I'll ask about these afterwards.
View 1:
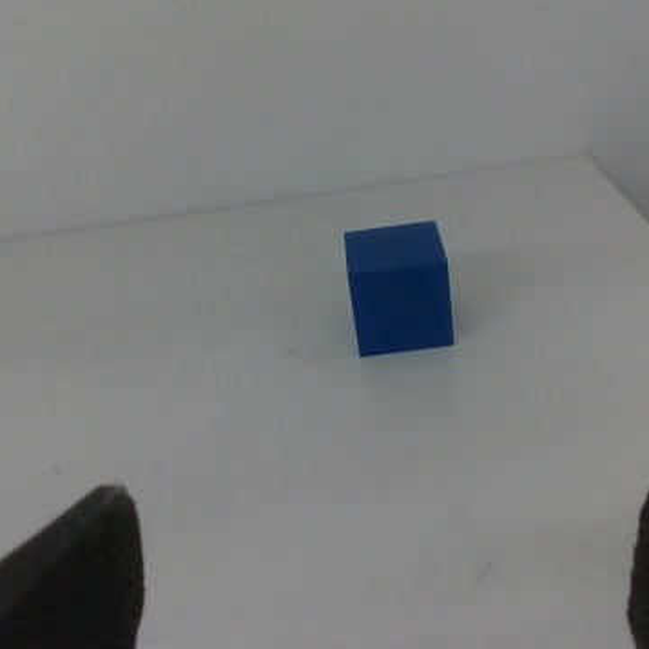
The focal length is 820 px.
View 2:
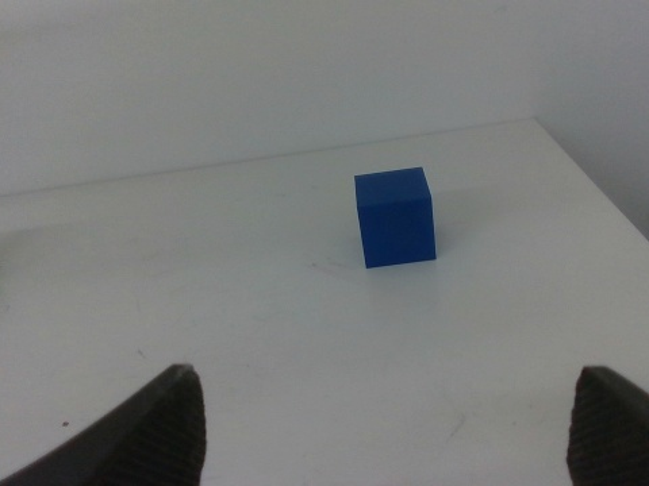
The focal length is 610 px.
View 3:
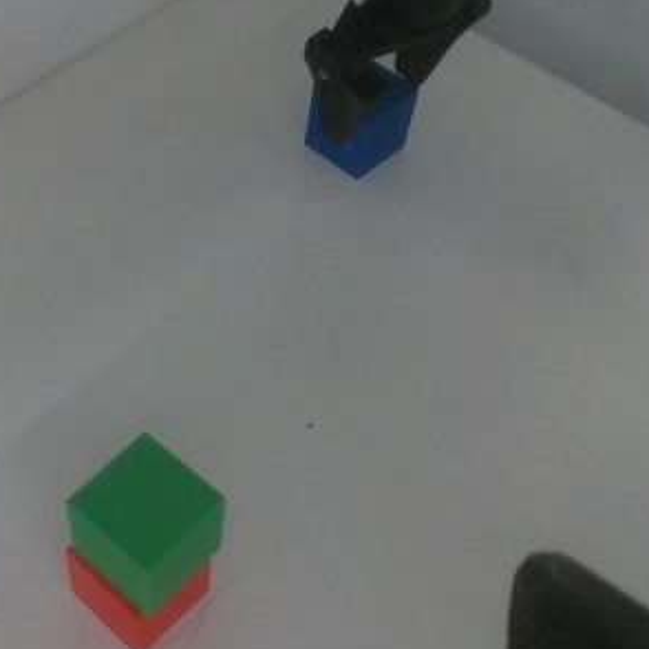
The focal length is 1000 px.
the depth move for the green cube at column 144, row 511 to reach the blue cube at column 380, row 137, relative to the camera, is farther
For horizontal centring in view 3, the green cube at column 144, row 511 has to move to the right.
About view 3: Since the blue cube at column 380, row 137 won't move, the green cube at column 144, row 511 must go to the right in the image to meet it.
